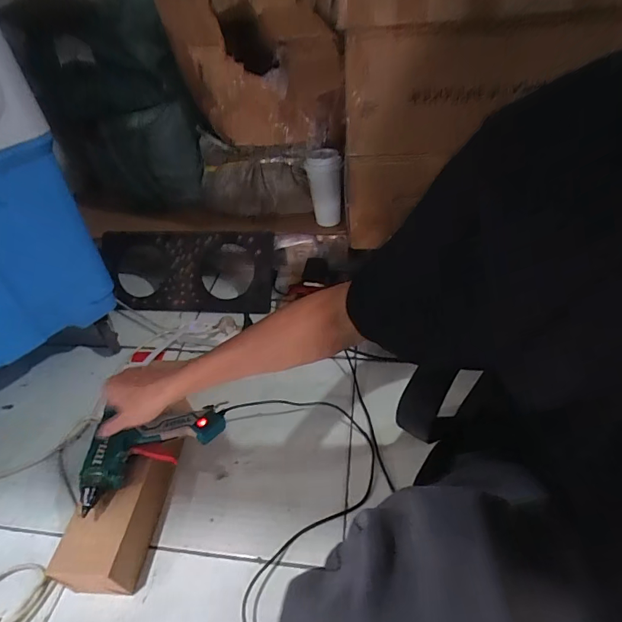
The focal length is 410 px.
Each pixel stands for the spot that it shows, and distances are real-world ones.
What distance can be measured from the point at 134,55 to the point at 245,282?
1.938 ft

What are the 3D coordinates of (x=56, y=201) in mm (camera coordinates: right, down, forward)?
(-440, -190, 704)

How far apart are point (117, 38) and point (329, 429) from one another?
37.55 inches

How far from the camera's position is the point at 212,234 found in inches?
40.04

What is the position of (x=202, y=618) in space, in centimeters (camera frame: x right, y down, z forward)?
(-14.8, 41.8, 55.2)

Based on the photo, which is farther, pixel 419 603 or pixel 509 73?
pixel 509 73

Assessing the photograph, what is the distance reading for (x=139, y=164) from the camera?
3.623 ft

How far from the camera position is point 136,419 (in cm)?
49.7

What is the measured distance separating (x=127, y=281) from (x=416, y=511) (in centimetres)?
102.1

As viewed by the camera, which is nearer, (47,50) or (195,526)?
(195,526)

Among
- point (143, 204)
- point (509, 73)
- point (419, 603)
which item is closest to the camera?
point (419, 603)

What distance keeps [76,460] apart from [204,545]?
0.298 metres

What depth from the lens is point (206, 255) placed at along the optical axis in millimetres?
1032

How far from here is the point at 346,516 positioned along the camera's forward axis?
24.89 inches

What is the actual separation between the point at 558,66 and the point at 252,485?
898mm

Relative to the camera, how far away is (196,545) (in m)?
0.618

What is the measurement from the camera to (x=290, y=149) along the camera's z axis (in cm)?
100.9

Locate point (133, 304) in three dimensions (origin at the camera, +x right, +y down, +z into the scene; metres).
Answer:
(-0.438, -0.017, 1.004)

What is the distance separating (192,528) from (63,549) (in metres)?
0.173

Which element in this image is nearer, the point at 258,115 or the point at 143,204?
the point at 258,115

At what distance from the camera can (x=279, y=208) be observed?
41.02 inches

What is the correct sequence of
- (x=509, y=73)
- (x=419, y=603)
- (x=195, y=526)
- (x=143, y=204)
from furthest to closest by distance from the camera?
1. (x=143, y=204)
2. (x=509, y=73)
3. (x=195, y=526)
4. (x=419, y=603)

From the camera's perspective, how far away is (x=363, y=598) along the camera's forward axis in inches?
5.73
